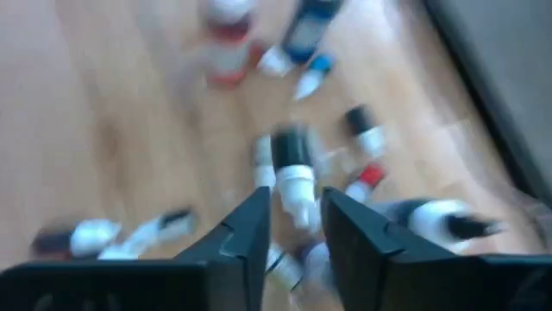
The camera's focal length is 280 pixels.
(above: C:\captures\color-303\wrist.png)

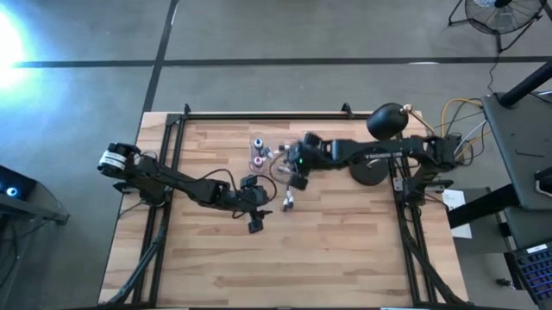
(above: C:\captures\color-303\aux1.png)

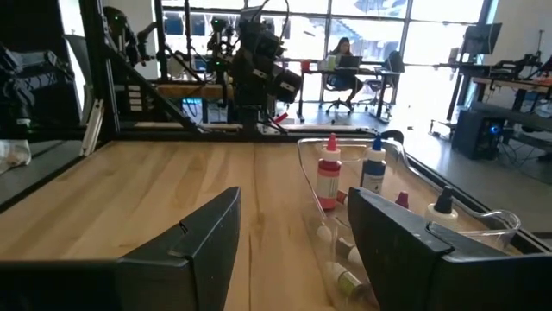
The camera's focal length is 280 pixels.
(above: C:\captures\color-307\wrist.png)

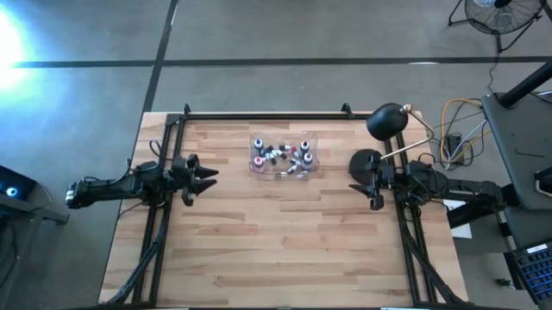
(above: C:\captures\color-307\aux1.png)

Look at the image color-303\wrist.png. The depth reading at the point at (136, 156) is 22.3 cm.
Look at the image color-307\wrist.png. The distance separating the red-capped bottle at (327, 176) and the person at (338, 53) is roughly 419.9 cm.
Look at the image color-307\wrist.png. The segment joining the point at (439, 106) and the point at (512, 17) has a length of 139.6 cm.
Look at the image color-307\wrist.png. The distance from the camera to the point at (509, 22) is 373.9 cm.
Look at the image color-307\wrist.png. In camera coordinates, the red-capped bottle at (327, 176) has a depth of 42.6 cm.
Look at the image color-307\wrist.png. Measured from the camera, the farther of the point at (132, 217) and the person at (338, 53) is the person at (338, 53).
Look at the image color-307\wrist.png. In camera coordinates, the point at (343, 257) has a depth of 35.0 cm.
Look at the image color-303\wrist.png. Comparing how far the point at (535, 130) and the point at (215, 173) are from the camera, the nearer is the point at (215, 173).
